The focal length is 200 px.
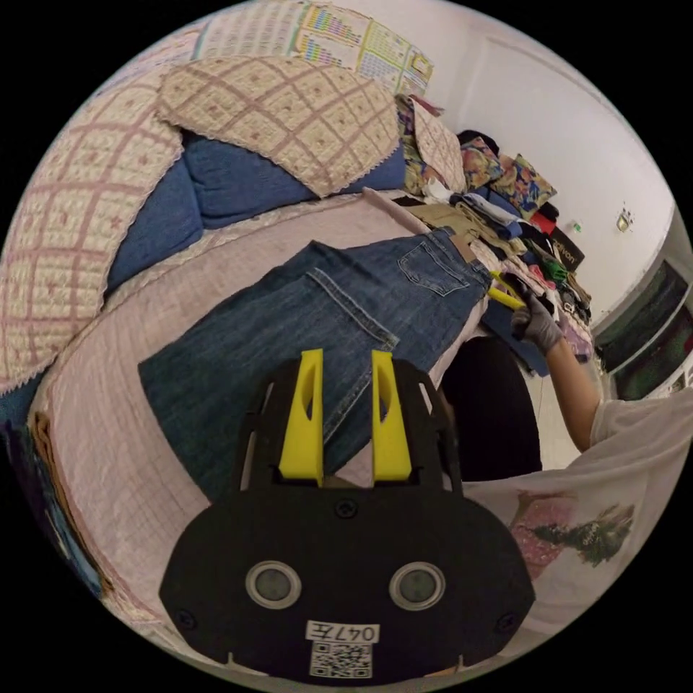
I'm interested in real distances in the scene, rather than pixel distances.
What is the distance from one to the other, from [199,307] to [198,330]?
0.105m

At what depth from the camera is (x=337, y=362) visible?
44.9 centimetres

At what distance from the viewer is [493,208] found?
103.3 cm

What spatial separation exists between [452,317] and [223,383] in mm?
707

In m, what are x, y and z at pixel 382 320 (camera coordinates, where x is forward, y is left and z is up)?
(0.564, -0.098, 0.089)

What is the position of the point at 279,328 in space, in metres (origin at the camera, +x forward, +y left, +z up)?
(0.475, 0.168, 0.056)

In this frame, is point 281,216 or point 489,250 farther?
point 489,250

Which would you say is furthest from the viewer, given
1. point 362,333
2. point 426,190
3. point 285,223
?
point 426,190

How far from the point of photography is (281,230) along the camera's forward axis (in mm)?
715

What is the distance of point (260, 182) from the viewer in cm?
63.6

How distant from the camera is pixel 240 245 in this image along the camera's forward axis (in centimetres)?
62.9

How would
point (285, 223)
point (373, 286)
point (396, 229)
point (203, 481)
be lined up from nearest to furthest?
point (203, 481) → point (373, 286) → point (285, 223) → point (396, 229)

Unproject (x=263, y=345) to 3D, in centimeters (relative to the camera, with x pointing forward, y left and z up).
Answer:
(44.5, 19.5, 1.5)

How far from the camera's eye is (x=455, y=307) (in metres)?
0.677

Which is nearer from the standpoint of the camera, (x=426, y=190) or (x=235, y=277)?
(x=235, y=277)

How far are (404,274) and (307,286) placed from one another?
0.364m

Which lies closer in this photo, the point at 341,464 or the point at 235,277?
the point at 341,464

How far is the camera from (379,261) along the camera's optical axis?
0.691m

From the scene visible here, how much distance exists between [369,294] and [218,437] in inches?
21.30

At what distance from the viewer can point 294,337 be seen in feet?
1.540

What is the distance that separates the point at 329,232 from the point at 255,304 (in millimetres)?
488

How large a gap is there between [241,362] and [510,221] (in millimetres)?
1799

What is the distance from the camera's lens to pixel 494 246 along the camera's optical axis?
119.6 cm
